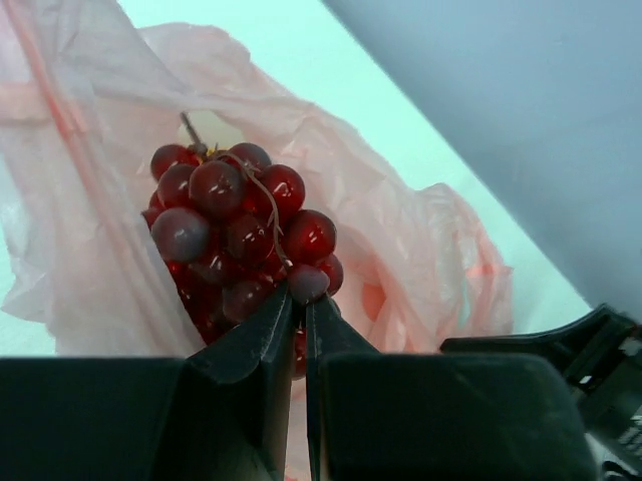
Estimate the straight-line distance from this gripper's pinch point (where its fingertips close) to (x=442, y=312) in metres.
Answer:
0.207

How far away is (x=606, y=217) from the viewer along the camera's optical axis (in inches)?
18.08

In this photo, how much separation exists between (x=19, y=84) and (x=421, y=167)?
38.8 centimetres

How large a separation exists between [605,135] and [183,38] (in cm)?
41.9

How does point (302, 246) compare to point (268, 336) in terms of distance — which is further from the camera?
point (302, 246)

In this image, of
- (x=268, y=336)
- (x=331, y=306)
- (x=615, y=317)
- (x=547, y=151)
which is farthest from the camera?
(x=547, y=151)

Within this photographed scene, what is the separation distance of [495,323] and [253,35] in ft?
1.305

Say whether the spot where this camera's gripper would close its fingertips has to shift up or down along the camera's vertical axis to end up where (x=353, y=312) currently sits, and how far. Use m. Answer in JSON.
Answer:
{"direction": "down", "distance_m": 0.040}

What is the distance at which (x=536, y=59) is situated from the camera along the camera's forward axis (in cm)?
40.5

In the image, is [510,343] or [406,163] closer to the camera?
[510,343]

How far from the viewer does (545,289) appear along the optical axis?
474 mm

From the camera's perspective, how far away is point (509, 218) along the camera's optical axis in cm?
49.1

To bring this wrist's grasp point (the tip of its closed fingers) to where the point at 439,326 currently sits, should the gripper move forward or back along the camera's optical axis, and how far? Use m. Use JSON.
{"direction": "forward", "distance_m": 0.167}

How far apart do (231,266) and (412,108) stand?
433mm

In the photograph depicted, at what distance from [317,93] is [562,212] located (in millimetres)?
336

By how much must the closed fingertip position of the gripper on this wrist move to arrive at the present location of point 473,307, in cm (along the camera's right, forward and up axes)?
(14.0, 18.6, -4.0)

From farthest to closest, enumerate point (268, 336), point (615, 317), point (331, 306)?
point (615, 317) → point (331, 306) → point (268, 336)

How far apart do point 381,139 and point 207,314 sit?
365 mm

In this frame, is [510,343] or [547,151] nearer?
[510,343]

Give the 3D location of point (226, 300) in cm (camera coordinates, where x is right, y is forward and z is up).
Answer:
(-3.1, 13.5, -2.0)

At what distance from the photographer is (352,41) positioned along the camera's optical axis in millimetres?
513

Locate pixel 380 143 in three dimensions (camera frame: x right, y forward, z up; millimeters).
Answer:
(74, 455, 113)

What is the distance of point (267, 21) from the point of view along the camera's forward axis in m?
0.469

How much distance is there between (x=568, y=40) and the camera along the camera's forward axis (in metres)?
0.379

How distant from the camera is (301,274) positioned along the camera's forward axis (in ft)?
0.407

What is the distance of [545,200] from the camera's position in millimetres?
491

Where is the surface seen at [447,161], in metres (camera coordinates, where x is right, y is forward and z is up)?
(0.162, 0.486, 0.098)
